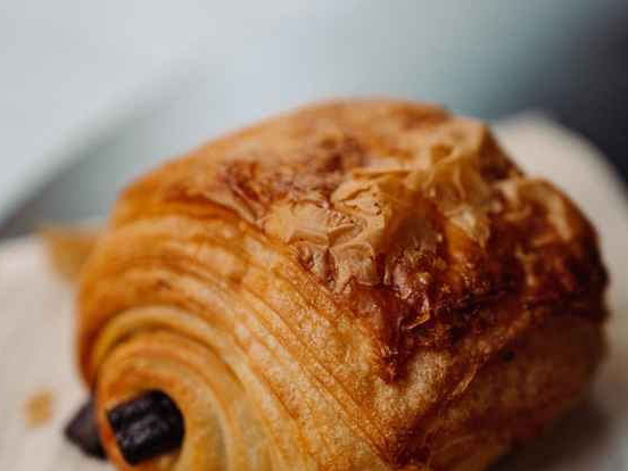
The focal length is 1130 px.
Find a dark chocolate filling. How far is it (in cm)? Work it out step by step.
Pixel: (146, 427)
Opposite edges: (114, 437), (182, 415)
Apparent size = sqrt((182 - 114)^2 + (437 - 415)^2) = 71 px
Real size ≈ 1.2 cm
Depth = focal length * real size / apparent size = 1130 * 1.2 / 71 = 19.1 cm
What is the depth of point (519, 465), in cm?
20.6
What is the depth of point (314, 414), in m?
0.178
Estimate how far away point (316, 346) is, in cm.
17.7
